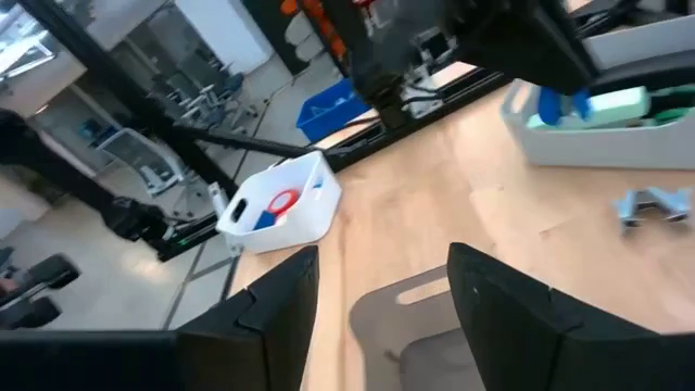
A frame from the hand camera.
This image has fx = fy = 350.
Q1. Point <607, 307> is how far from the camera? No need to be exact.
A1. 28 cm.

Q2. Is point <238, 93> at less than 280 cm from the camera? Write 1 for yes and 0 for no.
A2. 0

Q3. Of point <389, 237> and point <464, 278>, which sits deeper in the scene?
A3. Point <389, 237>.

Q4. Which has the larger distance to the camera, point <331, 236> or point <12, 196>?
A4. Point <12, 196>.

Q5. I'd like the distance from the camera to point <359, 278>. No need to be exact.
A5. 45 cm.

